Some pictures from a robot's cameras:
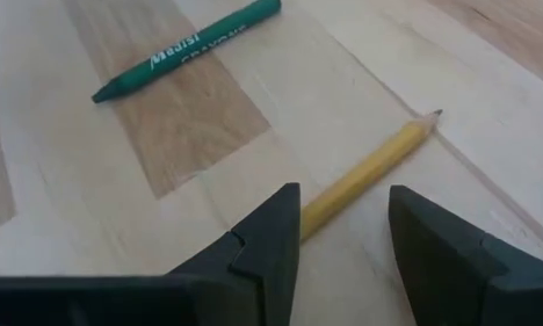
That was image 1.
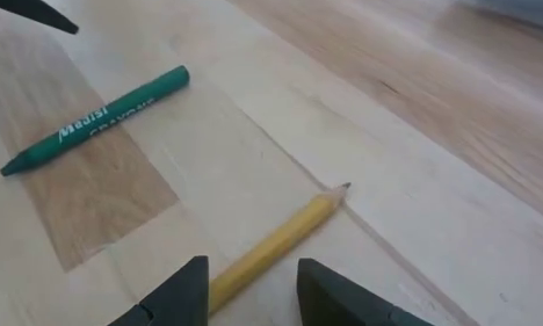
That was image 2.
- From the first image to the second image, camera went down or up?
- Up
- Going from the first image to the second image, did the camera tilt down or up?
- Up
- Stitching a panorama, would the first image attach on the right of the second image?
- No
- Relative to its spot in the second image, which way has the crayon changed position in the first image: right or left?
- Right
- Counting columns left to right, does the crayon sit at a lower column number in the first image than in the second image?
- No
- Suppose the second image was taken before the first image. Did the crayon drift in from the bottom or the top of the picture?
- The bottom
